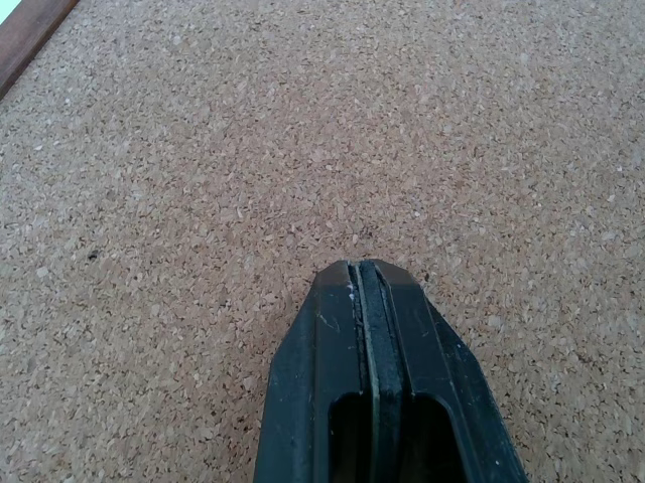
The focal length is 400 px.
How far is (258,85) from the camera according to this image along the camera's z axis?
137 mm

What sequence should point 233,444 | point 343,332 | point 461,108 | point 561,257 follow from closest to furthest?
point 343,332 < point 233,444 < point 561,257 < point 461,108

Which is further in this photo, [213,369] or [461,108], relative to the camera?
[461,108]

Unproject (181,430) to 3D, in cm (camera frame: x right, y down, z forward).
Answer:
(-3.1, 4.3, 8.9)

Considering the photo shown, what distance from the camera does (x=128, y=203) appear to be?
4.56 inches

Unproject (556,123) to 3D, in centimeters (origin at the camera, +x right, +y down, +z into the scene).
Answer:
(7.8, -4.0, 13.1)

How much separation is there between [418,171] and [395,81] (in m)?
0.04

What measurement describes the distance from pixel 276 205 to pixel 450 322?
0.06 m

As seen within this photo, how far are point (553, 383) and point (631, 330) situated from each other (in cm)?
2.7

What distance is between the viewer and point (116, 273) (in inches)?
4.17

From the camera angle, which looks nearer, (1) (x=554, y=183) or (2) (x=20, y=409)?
(2) (x=20, y=409)

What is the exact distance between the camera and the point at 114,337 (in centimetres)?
9.8

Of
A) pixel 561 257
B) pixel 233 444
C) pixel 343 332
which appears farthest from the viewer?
pixel 561 257

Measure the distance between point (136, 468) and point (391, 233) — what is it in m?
0.08

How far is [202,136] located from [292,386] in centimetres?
9.2

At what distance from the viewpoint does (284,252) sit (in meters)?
0.11

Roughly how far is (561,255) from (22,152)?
0.543 feet

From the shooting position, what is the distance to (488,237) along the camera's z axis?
0.367 feet

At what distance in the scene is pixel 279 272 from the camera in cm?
10.6

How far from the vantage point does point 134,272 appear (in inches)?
4.18

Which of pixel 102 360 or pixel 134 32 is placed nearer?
pixel 102 360

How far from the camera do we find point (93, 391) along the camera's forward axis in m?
0.09

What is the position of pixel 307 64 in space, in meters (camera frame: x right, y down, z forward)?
(-0.005, -0.063, 0.141)
